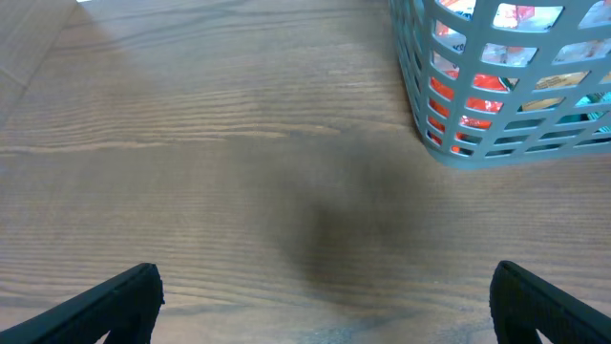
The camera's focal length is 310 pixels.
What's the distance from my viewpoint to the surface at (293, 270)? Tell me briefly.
I'd estimate 29.0 centimetres.
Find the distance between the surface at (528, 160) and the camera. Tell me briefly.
28.7 centimetres from the camera.
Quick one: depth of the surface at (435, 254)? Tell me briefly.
Somewhere near 27.3 centimetres.
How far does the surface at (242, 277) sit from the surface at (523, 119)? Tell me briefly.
That's roughly 26.2 centimetres.
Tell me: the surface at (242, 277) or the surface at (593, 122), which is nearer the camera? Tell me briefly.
Looks like the surface at (593, 122).
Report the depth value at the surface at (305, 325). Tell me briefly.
I'd say 26.6 centimetres.
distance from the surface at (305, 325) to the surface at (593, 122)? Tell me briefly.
26.5 centimetres
